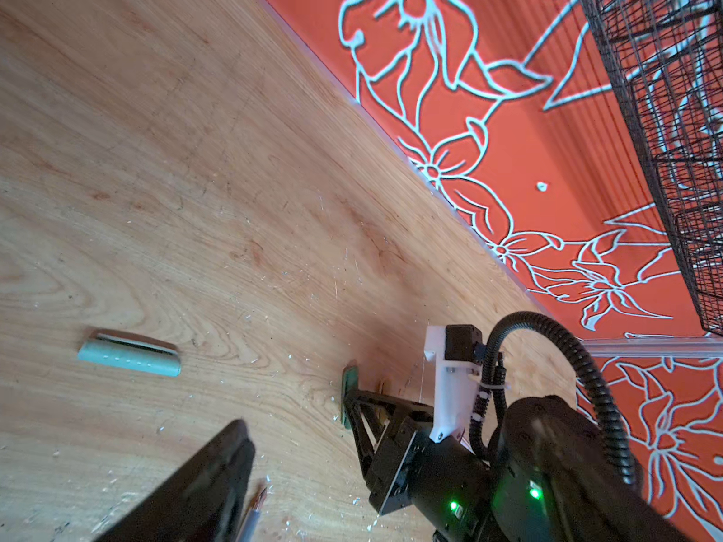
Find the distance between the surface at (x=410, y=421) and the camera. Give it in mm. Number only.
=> 238
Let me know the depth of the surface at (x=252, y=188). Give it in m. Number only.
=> 0.31
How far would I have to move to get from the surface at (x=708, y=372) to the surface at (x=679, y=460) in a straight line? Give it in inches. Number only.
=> 8
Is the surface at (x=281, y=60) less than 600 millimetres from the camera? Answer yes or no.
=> Yes
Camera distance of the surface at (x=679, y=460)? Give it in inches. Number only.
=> 23
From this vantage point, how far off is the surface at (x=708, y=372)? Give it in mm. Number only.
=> 613
